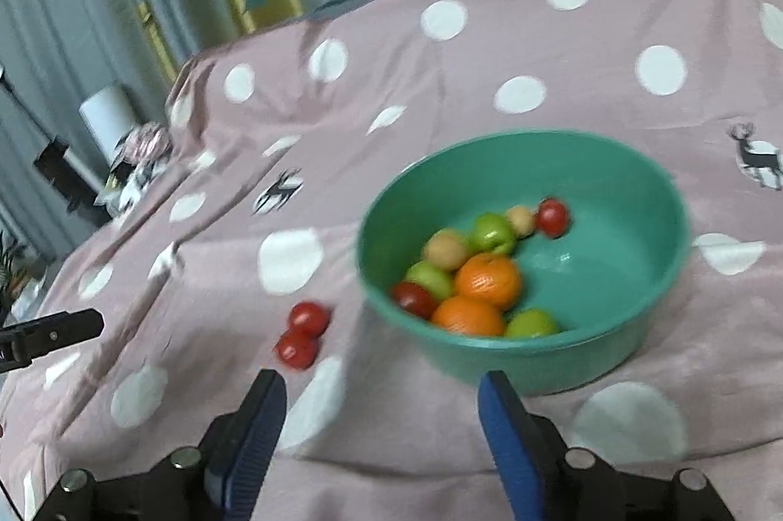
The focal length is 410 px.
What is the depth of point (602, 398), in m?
0.20
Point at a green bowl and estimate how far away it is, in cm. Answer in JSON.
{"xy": [601, 278], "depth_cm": 26.1}
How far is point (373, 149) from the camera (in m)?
0.52
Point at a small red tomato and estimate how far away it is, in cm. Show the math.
Position in the image: (414, 299)
Opposite edges: (392, 288), (434, 309)
Size in pixels = √((434 - 392)² + (309 - 288)²) = 47 px
Actual size ≈ 2.9 cm
Depth = focal length × actual size / size in pixels = 410 × 2.9 / 47 = 25.3 cm
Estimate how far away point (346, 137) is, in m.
0.59
